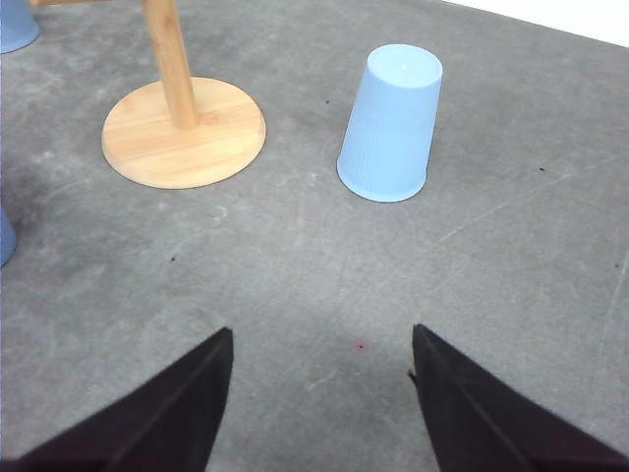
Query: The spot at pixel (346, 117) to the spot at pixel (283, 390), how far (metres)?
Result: 0.286 m
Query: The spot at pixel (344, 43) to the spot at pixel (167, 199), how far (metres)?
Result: 0.308 m
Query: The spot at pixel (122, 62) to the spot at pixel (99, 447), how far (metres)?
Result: 0.518 m
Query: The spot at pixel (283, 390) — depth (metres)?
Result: 0.288 m
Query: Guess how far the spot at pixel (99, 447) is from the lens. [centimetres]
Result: 7.0 cm
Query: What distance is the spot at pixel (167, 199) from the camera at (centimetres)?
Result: 37.9 cm
